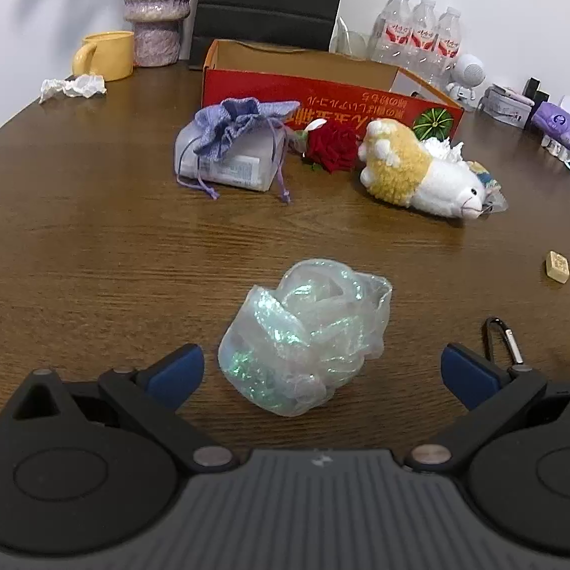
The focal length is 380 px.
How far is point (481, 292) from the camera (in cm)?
27.6
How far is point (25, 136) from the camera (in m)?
0.327
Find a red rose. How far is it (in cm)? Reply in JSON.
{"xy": [331, 146], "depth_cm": 36.2}
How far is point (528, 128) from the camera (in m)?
0.836
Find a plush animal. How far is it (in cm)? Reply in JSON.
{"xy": [401, 173], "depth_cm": 31.2}
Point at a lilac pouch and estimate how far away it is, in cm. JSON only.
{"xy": [551, 119], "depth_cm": 69.8}
